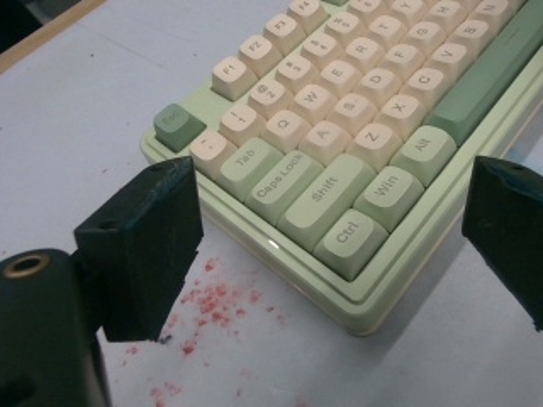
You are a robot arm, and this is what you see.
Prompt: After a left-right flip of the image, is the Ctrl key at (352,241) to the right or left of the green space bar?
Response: right

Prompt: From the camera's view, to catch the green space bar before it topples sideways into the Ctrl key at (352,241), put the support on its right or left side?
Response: left

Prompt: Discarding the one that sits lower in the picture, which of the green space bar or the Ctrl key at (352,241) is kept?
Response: the green space bar

